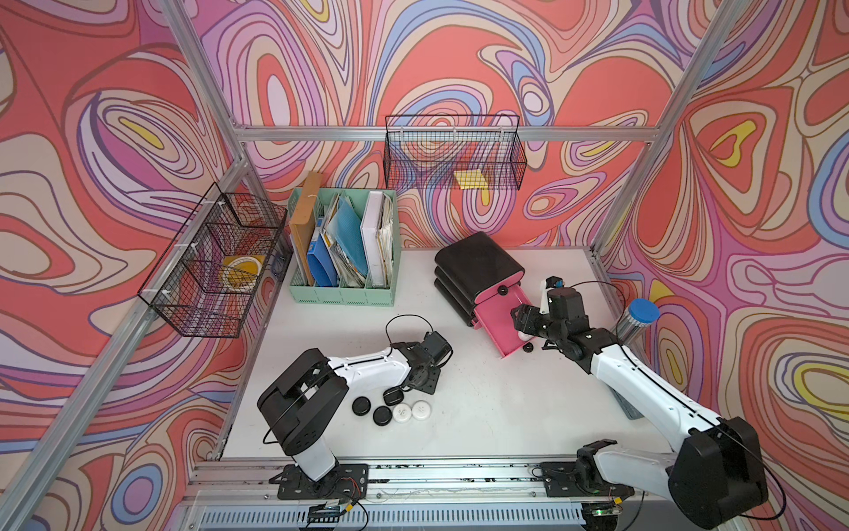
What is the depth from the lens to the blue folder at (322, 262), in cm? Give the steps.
Opposite edges: (314, 238), (329, 287)
Physical size ≈ 16.0 cm
Size in pixels = √((329 − 314)² + (287 − 238)²) = 51 px
Focal length ≈ 320 px
Depth = focal length × physical size ÷ size in pixels = 320 × 16.0 ÷ 51 = 100.4 cm
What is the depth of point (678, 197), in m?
0.858
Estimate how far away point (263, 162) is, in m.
0.979
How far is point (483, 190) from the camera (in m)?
1.096
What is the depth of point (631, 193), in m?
1.056
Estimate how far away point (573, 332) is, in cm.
64.1
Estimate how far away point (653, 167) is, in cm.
96.2
